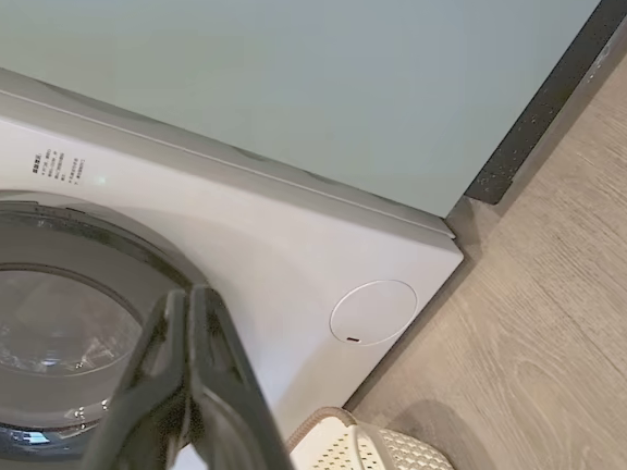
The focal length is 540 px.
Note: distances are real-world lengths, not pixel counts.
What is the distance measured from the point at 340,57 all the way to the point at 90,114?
24.5 cm

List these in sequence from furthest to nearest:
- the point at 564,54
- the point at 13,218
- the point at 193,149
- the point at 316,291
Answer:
the point at 316,291, the point at 564,54, the point at 193,149, the point at 13,218

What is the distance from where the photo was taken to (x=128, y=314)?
0.61 metres

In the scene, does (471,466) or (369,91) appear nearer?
(369,91)

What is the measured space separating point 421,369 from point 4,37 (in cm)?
63.6

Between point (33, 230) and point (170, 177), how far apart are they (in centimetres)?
14.7

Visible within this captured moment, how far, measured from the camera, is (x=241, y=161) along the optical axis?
56.1cm

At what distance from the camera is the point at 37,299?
1.901 feet

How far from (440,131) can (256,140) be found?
0.19 metres

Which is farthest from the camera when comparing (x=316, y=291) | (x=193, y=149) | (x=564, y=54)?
(x=316, y=291)

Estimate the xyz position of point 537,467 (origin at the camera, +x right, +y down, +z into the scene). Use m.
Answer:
(0.212, 0.226, 0.581)

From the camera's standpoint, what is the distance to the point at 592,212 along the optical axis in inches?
24.04

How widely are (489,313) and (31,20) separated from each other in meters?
0.59

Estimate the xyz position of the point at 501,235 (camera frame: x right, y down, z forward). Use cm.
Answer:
(22.0, 0.0, 70.6)

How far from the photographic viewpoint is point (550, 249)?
64.2cm

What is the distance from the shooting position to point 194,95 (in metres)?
0.49

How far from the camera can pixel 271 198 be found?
57.4 centimetres

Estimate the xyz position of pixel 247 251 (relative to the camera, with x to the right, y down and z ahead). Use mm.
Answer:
(-74, 20, 606)

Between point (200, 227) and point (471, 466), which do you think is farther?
point (471, 466)

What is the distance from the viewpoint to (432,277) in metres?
0.71

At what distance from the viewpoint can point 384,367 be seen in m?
0.81

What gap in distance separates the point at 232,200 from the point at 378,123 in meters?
0.17

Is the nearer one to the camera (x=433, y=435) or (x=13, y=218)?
(x=13, y=218)
